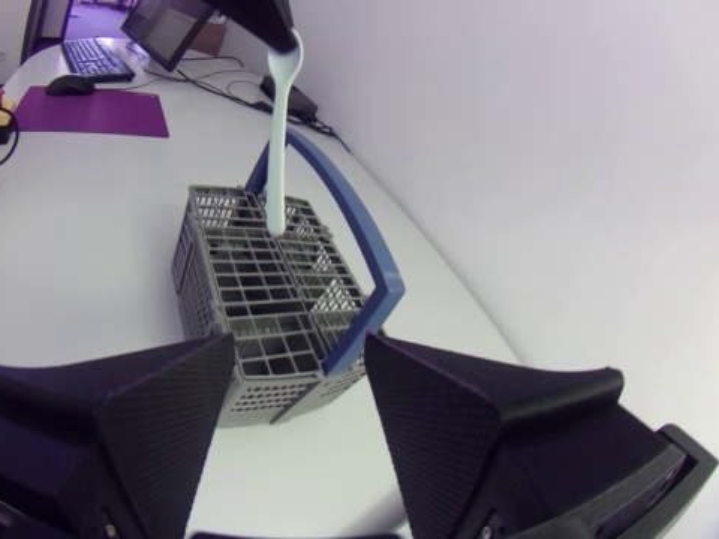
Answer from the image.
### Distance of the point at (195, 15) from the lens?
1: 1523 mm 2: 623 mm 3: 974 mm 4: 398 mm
2

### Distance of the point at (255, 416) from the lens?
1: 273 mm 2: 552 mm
1

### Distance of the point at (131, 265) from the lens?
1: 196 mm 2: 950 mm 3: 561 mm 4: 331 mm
4

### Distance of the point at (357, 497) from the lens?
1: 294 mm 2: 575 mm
1

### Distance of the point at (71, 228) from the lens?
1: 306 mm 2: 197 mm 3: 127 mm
1

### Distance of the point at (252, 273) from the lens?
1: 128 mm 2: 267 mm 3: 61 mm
2

